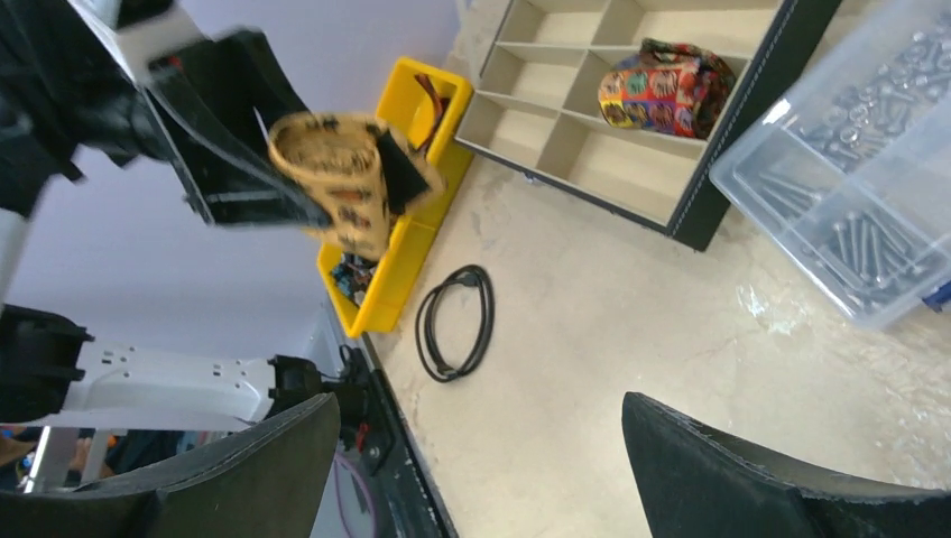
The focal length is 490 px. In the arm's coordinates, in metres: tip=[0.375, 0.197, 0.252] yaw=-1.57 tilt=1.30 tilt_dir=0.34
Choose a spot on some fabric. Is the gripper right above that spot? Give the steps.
Fabric: pixel (665, 90)
Going straight down, the gripper lands at: (787, 432)
Gap right in the image ≈ 0.002 m
Gap up in the image ≈ 0.217 m
Image right, in the arm's axes = (cos(yaw), sin(yaw)) = (cos(-1.57), sin(-1.57)) = (0.001, -1.000)
Image up, in the arm's axes = (-sin(yaw), cos(yaw)) = (1.000, 0.001)
Move = gap right * image right + gap up * image up = 0.002 * (0.001, -1.000) + 0.217 * (1.000, 0.001) = (0.217, -0.002) m
Target = tip + move = (0.375, 0.197) + (0.217, -0.002) = (0.592, 0.195) m
Length of the move = sqrt(0.217^2 + (-0.002)^2) = 0.217 m
Lined up (within 0.02 m)? 0.217 >= 0.02, so no
